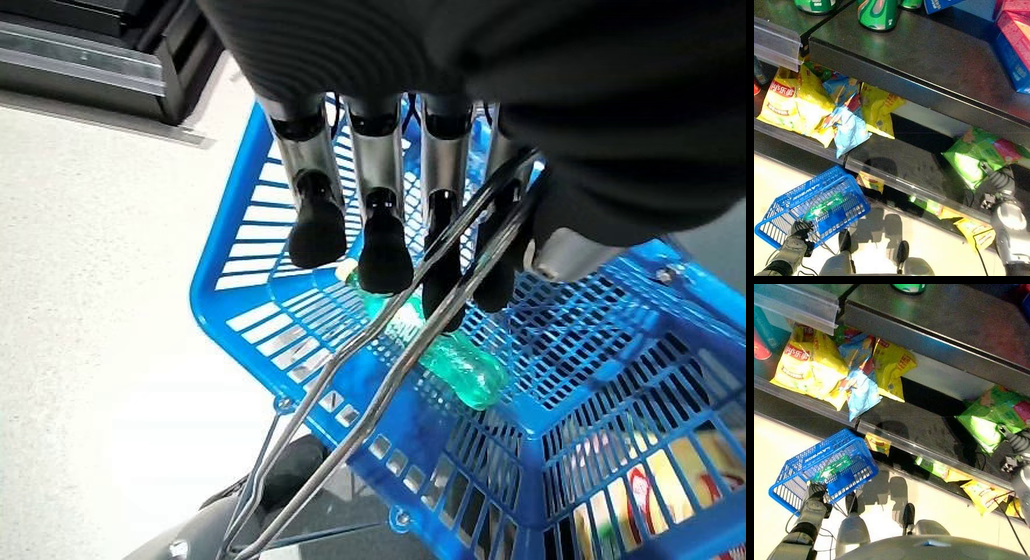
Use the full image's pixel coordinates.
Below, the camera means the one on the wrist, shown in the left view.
**Question:** What's the z-distance of the spot at column 32, row 173 from the camera? A rough figure will do.
**Answer:** Looks like 70 cm.

**Question:** Is the separation between the spot at column 214, row 331 and the camera under 20 cm? (Y/N)
**Answer:** N

**Question:** Tell me how far into the scene the spot at column 410, row 524 sits, measured from the camera. A rough figure will do.
**Answer:** I'd estimate 25 cm.

**Question:** Find the distance between the spot at column 682, row 342 and the camera. A rough figure will do.
**Answer:** Approximately 34 cm.

